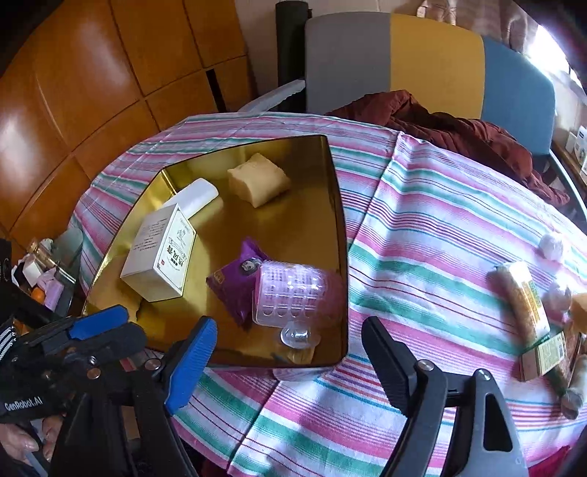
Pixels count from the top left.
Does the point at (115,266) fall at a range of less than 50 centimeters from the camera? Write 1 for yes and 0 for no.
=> 1
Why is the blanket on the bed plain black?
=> It isn't; it has colorful stripes.
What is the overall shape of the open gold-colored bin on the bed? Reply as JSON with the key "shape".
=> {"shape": "rectangular"}
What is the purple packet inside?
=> The gold-colored bin.
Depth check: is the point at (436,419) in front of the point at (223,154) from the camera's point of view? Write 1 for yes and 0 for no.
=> 1
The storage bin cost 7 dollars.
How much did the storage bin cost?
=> The storage bin cost 7 dollars.
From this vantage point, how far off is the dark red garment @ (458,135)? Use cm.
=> About 34.3 centimeters.
